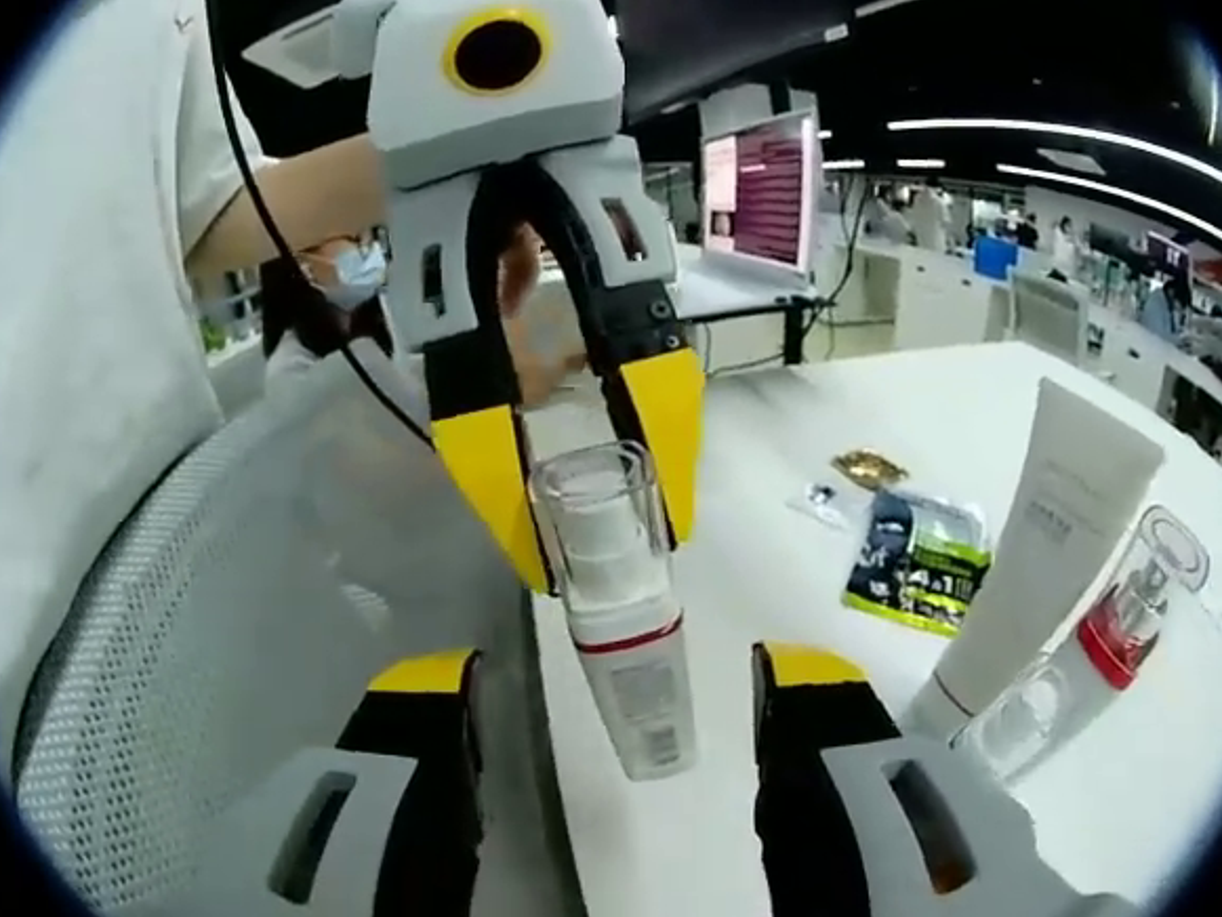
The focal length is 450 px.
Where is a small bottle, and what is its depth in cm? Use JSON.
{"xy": [594, 495], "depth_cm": 9.5}
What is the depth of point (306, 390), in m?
0.228
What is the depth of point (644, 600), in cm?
9.9
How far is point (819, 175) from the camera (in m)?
0.435
